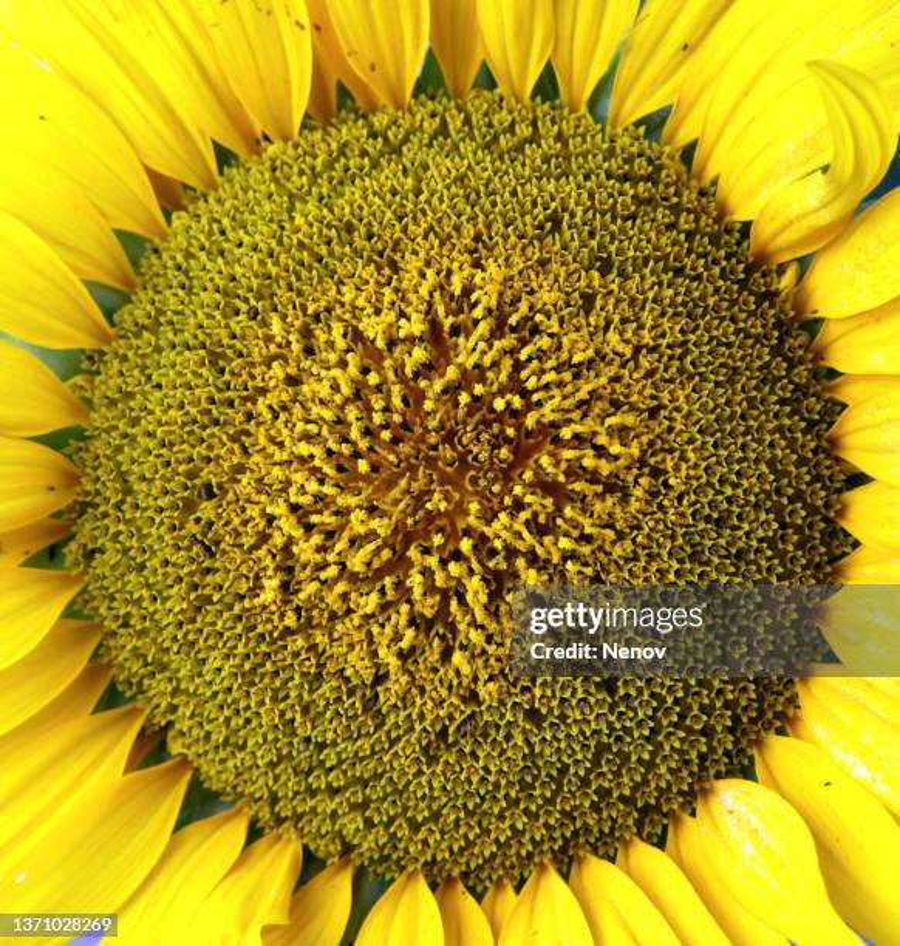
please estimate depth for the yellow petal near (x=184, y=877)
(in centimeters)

34.3 cm

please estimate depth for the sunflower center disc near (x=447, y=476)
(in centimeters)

30.6 cm

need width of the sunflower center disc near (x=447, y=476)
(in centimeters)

14.8 cm

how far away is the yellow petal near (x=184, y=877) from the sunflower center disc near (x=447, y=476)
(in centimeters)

10.6 cm

